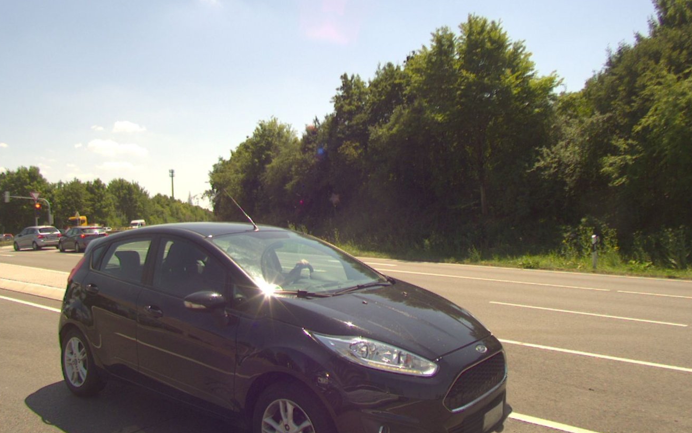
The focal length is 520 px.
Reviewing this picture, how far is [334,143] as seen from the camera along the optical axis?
33.8m

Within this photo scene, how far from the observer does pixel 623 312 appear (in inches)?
368

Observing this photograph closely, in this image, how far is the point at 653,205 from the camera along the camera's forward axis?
21483 millimetres

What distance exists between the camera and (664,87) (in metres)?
20.3

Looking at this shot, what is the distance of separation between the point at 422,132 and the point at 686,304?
55.8 feet

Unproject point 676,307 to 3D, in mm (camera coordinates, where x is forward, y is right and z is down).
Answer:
(10205, 5909, 1599)

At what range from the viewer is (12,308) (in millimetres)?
9324

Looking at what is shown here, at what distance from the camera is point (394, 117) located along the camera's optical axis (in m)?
32.0

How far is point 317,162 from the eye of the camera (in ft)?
119

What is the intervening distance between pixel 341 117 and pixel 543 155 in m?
13.8

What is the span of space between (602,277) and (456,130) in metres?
11.2

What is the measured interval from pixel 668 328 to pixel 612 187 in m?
14.1

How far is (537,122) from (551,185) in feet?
10.5

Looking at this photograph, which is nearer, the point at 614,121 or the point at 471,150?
the point at 614,121

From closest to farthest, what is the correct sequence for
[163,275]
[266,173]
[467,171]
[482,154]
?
[163,275] < [482,154] < [467,171] < [266,173]

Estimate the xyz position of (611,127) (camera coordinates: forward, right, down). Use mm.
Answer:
(22403, 10558, -3472)

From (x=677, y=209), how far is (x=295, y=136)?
3446 centimetres

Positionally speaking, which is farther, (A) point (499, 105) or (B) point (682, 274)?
(A) point (499, 105)

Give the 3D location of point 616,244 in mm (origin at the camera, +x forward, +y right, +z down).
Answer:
(18562, 8888, 895)

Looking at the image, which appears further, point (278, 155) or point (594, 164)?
point (278, 155)

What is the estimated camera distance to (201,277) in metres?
5.03

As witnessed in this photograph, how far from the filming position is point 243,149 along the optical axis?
191ft

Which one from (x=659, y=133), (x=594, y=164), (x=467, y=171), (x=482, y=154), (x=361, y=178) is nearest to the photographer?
(x=659, y=133)
